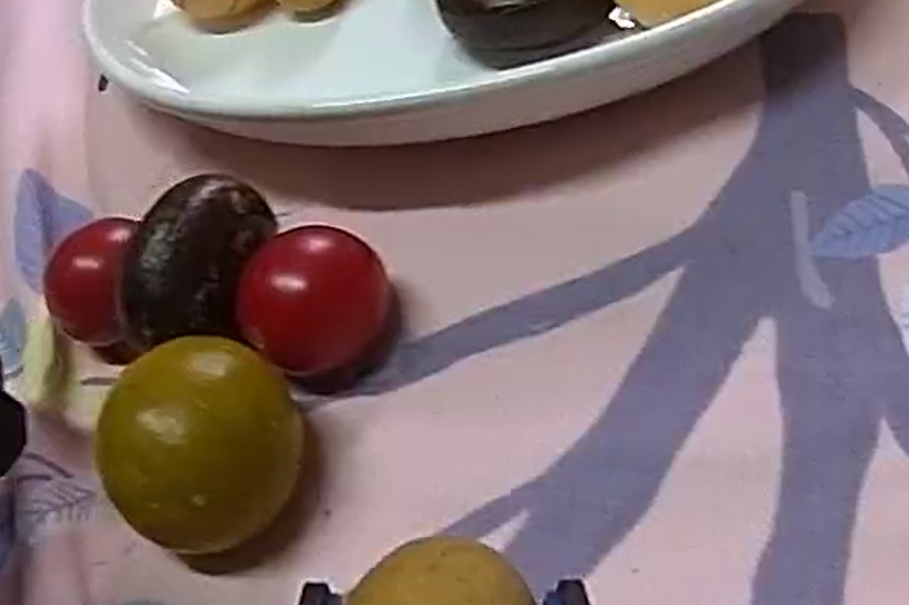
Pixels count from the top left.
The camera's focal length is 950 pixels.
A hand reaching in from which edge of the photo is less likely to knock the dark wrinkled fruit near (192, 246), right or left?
Right.

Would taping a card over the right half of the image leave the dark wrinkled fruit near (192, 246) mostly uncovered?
Yes.

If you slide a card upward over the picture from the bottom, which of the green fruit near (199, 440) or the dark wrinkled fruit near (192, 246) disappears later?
The dark wrinkled fruit.

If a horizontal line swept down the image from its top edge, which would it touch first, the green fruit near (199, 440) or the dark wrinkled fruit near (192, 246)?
The dark wrinkled fruit.

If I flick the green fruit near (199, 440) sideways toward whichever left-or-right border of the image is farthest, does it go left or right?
Right.

